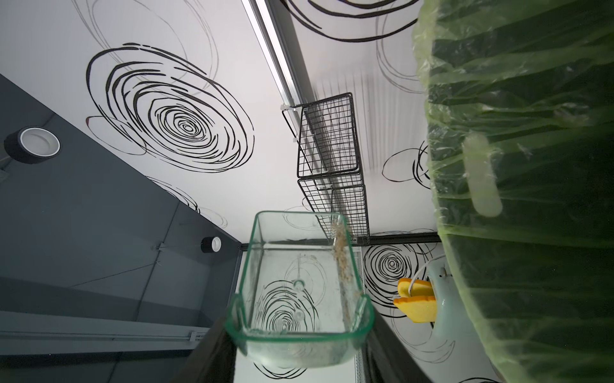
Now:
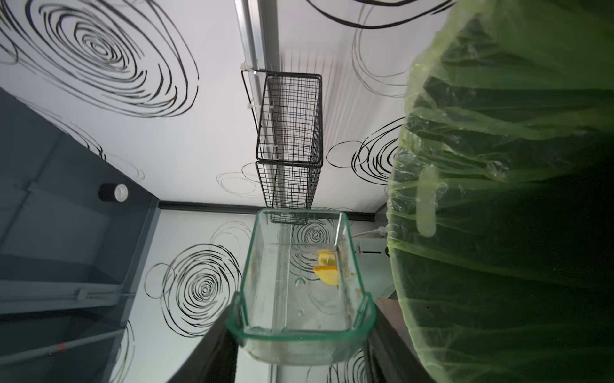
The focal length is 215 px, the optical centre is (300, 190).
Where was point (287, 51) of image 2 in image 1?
[318, 83]
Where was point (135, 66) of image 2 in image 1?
[210, 133]
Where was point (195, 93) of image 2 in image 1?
[253, 142]
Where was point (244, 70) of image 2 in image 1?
[284, 110]
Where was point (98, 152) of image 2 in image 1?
[194, 207]
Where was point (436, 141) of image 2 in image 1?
[469, 104]
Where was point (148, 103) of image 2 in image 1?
[221, 159]
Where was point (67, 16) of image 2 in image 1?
[169, 112]
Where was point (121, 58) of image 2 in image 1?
[201, 130]
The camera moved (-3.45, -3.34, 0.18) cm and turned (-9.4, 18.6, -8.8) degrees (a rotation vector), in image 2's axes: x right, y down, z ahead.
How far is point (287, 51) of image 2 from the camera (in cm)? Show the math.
In image 1: (318, 83)
Lens distortion: small, but non-square pixels can throw off triangulation
Depth by eye: about 34.1 cm
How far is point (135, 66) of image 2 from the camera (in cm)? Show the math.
In image 1: (210, 133)
Lens distortion: small, but non-square pixels can throw off triangulation
Depth by eye: about 37.2 cm
